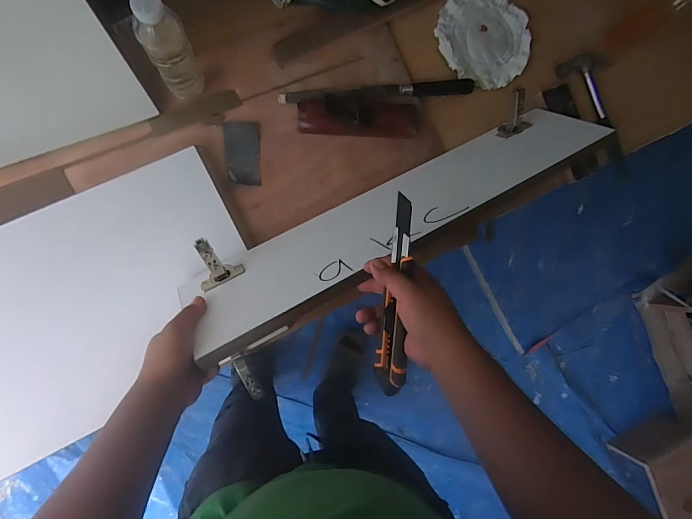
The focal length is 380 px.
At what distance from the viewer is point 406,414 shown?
4.076ft

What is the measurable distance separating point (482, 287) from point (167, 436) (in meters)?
1.146

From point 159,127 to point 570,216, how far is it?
4.402 feet

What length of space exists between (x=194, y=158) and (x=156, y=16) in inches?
7.30

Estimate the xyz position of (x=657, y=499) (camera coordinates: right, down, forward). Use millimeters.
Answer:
(1006, 774, 1219)

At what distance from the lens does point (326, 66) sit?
2.052 ft

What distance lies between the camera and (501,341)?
1.303 m

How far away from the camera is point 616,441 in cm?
133.0

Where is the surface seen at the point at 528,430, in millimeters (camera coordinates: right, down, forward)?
(163, 154, 339)

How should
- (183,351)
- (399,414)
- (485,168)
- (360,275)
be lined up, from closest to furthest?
(183,351), (360,275), (485,168), (399,414)

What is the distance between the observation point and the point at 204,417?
1.128m

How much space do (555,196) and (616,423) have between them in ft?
2.727

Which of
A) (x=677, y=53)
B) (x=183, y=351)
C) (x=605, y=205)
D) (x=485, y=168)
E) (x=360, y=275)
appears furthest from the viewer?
(x=605, y=205)

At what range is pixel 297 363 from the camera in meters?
1.205

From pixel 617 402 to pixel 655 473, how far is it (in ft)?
0.734

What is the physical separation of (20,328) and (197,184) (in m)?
0.352

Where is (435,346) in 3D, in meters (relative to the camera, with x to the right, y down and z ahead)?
(0.089, 0.086, 0.377)

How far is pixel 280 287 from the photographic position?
1.687 feet

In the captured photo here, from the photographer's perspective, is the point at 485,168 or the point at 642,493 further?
the point at 642,493

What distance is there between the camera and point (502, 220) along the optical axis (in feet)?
4.261

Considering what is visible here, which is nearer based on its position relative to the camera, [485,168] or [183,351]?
[183,351]

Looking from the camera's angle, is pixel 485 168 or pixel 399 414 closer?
pixel 485 168

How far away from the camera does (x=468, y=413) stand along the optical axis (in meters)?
0.367
